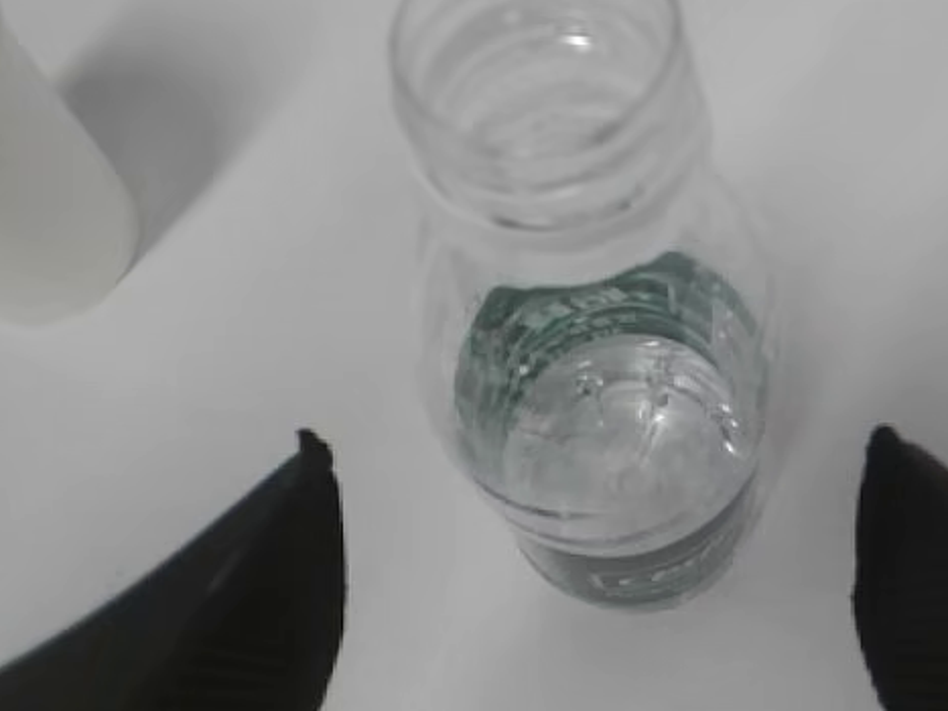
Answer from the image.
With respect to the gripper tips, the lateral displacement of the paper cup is 5.2 inches left.
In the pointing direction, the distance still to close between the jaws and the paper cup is 5.3 inches.
